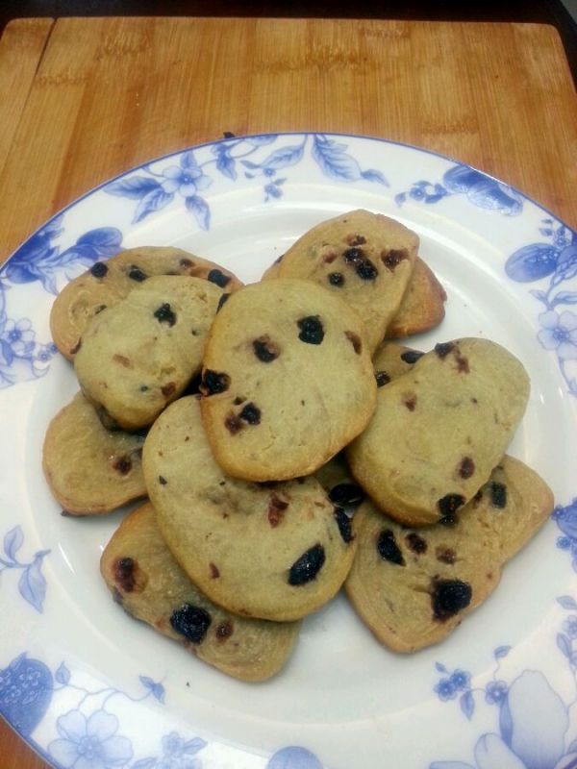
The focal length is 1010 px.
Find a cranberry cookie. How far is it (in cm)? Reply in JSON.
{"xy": [441, 558], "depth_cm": 26.8}
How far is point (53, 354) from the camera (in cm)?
30.4
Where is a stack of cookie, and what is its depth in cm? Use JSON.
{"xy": [289, 445], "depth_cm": 25.5}
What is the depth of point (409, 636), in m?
0.26
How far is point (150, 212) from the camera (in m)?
0.33
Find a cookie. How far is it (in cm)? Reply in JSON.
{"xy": [243, 525], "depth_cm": 25.6}
